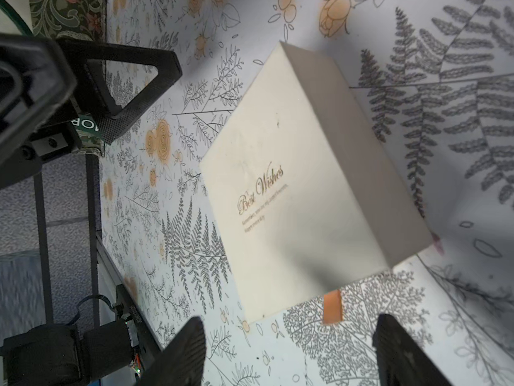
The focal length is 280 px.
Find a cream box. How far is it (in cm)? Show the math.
Pixel: (318, 219)
Edges: (258, 73), (342, 286)
Apparent span = √((342 - 258)² + (286 - 73)²) = 229 px
True span ≈ 8.7 cm
Distance = focal length × true span / apparent span = 280 × 8.7 / 229 = 10.6 cm
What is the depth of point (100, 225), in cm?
63.0
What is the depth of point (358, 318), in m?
0.136
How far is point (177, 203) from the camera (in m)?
0.286
